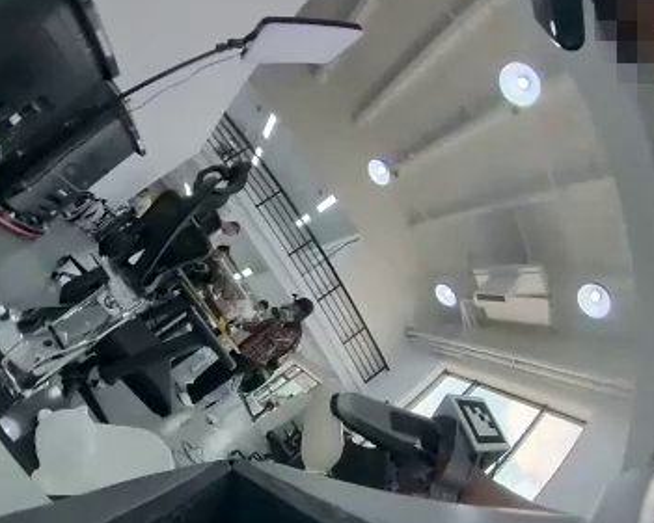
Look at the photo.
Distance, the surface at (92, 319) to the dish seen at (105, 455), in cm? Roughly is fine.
Roughly 14 cm in a straight line.
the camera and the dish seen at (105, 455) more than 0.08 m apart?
yes
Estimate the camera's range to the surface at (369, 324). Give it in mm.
Roughly 6751 mm from the viewpoint.
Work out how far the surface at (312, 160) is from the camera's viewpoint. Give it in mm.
Roughly 6062 mm.
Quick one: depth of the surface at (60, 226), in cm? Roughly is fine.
191 cm from the camera.
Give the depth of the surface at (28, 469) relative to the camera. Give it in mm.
Roughly 101 mm from the viewpoint.
